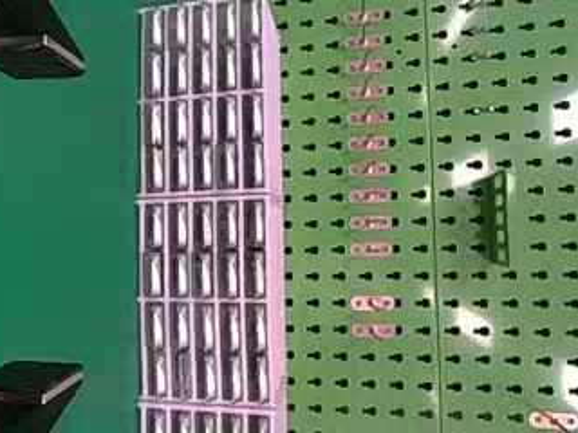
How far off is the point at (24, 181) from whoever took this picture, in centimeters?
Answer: 40.4
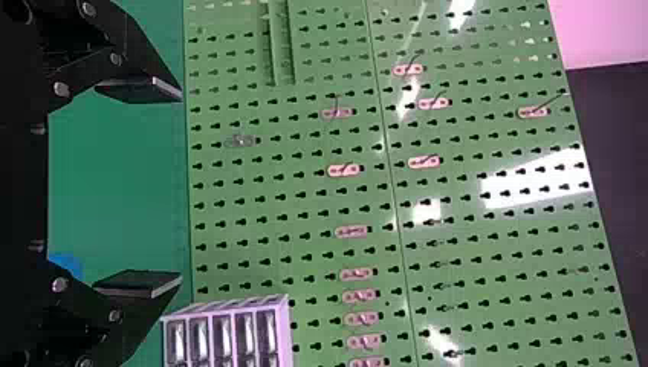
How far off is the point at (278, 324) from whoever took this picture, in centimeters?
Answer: 61.4
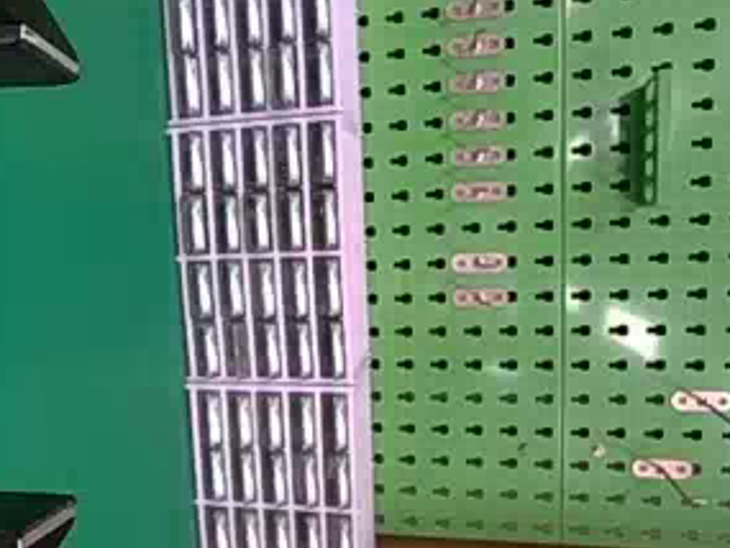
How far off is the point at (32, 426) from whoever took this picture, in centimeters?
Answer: 46.0
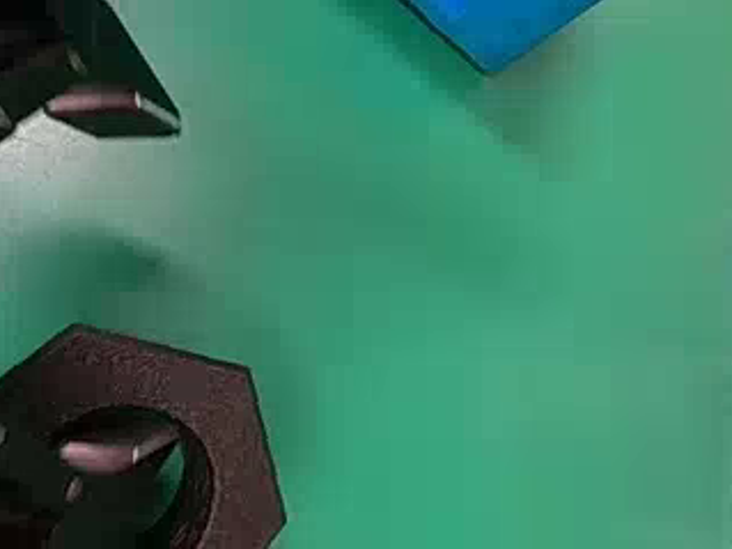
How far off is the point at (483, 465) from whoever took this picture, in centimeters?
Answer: 25.6
